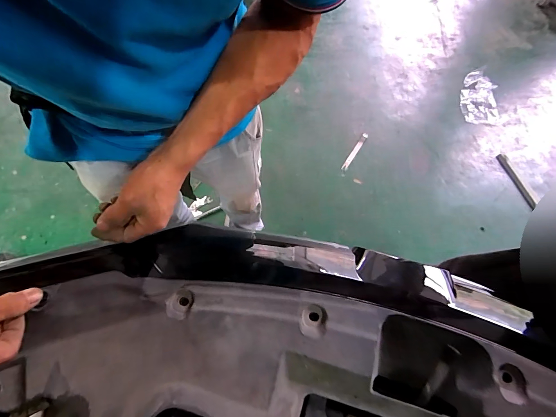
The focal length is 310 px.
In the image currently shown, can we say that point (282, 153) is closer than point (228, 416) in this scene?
No

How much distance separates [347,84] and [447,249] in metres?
0.956

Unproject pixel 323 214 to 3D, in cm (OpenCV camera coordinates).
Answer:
(19.2, 2.7, 130.5)

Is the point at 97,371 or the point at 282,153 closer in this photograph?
the point at 97,371

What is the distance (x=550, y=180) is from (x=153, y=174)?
158.1cm

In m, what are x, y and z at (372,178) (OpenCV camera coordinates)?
(0.415, -0.133, 1.368)

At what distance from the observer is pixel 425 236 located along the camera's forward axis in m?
1.235

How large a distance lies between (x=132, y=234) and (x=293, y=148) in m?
1.151

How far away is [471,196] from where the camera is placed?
131.2 cm

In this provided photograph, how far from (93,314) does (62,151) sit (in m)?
0.261

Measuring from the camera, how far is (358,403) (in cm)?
33.7

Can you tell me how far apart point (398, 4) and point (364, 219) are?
58.38 inches

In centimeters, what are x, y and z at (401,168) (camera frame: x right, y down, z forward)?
(55.3, -18.2, 139.6)

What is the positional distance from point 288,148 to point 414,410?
1.240 meters

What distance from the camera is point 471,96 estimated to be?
1.476m

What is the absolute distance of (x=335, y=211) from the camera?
1312 millimetres

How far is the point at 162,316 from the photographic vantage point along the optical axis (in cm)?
36.6

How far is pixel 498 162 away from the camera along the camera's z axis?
135.7 cm

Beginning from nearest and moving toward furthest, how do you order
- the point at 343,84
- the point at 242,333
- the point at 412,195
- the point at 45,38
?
the point at 45,38 → the point at 242,333 → the point at 412,195 → the point at 343,84

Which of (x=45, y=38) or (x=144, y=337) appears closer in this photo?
(x=45, y=38)

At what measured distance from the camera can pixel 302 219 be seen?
1303 mm

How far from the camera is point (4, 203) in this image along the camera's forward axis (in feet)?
4.483

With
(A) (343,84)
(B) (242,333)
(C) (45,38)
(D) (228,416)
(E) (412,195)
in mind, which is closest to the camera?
(C) (45,38)
